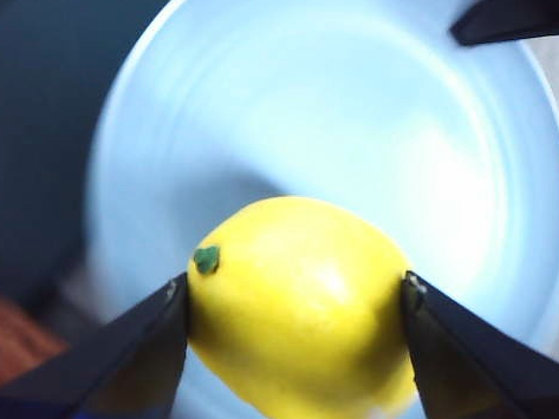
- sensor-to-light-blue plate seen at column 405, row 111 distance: 229 mm.
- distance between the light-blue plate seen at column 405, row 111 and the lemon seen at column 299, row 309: 139 mm.
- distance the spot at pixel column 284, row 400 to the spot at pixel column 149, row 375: 33 mm.
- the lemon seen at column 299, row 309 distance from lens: 117 mm.
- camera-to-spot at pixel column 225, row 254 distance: 125 mm.
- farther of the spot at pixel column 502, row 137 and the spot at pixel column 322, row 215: The spot at pixel column 502, row 137.
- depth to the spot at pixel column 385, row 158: 228 mm.
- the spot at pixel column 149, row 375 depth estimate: 104 mm.
